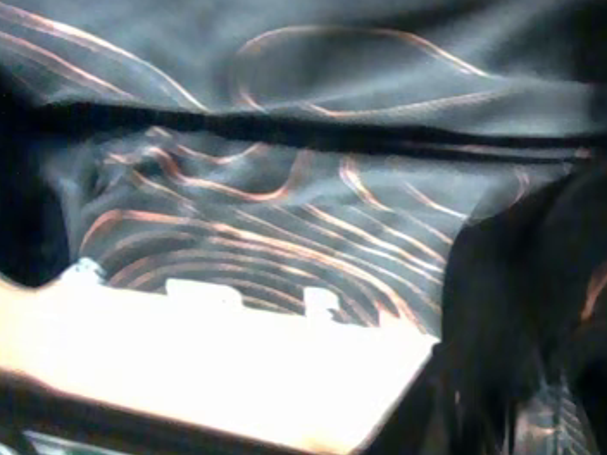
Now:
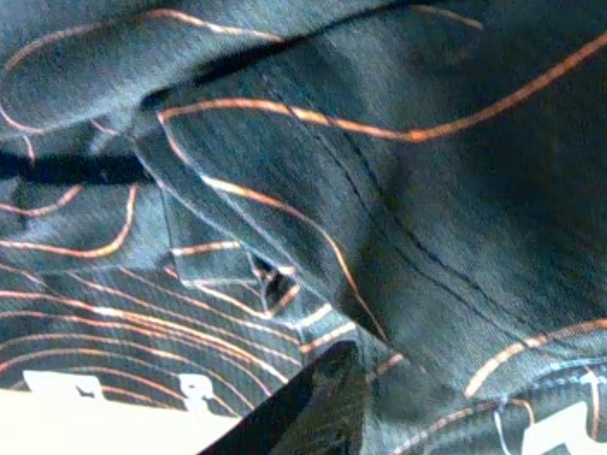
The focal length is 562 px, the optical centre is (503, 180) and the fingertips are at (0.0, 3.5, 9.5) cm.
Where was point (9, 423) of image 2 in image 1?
[142, 319]
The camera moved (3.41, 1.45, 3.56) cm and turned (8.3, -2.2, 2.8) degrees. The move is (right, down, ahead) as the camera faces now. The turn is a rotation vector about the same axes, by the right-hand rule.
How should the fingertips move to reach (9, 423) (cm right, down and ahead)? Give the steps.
Match in image 1: (142, 319)
Lens distortion: small
With the camera's turn undone = (142, 319) rotated by (-8.3, 2.2, -2.8) degrees = (164, 423)
Parallax in x = 164 - 9 = 155 px
Pixels from centre = 164 - 503 = -339 px
Depth = (focal length * move right - pixels from centre * move ahead) / parallax = (562 * 3.41 - (-339) * 3.56) / 155 = (1916.42 - (-1206.84)) / 155 = 3123.26 / 155 = 20.2 cm
Right of the camera ~ -18.0 cm
Down from the camera ~ 8.8 cm
From the fingertips = (right, down, depth) - fingertips = (-18.0, 8.8, 20.2) - (0.0, 3.5, 9.5) = (-18.0, 5.3, 10.7) cm
Between the fingers? no
